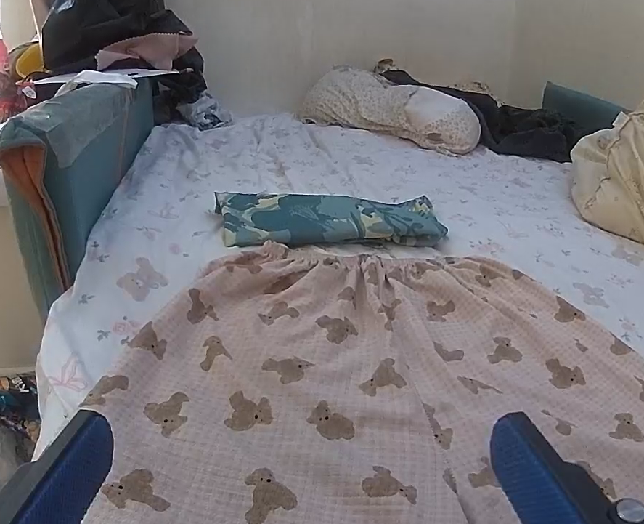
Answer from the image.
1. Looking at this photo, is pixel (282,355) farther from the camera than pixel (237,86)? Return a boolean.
False
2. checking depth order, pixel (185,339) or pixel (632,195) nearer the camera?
Pixel (185,339)
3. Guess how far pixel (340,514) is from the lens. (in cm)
Roughly 27.3 centimeters
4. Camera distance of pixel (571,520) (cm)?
Roughly 6.3 centimeters
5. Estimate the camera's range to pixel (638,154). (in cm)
Roughly 69.8 centimeters
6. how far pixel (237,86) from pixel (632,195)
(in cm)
Roughly 130.9 centimeters
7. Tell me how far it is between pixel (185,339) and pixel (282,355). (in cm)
Roughly 9.7 centimeters
